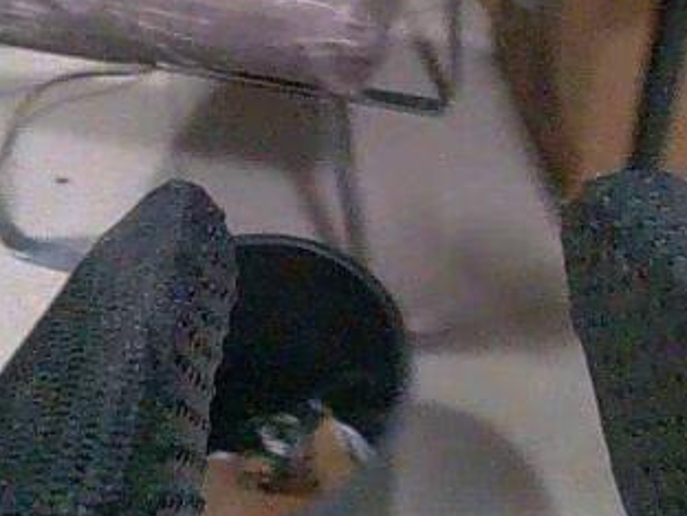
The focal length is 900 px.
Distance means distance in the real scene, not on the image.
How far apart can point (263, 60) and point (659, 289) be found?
61.2 centimetres

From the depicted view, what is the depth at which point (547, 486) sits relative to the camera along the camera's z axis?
85.0cm

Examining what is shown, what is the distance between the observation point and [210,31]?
664 millimetres

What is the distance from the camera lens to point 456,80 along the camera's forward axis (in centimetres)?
111.4

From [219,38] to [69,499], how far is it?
63.3 cm

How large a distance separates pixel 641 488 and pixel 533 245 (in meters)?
0.942

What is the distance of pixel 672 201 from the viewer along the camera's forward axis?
0.092 meters

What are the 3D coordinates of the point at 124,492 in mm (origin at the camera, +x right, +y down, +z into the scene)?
(-15, 16, 65)

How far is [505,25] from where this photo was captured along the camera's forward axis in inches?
43.62

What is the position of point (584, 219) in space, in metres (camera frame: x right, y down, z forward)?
(0.027, -0.004, 0.100)

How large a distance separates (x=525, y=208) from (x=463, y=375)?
0.230 metres

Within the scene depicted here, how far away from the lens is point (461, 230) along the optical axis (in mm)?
1027

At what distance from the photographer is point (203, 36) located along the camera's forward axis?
2.187 ft

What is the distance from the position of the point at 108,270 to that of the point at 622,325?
4.8 cm

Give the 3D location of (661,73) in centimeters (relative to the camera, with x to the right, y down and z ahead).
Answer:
(24.3, -14.1, 68.1)

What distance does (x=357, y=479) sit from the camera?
614 millimetres

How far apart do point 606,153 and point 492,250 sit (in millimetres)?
163

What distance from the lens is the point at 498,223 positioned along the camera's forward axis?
1.030m
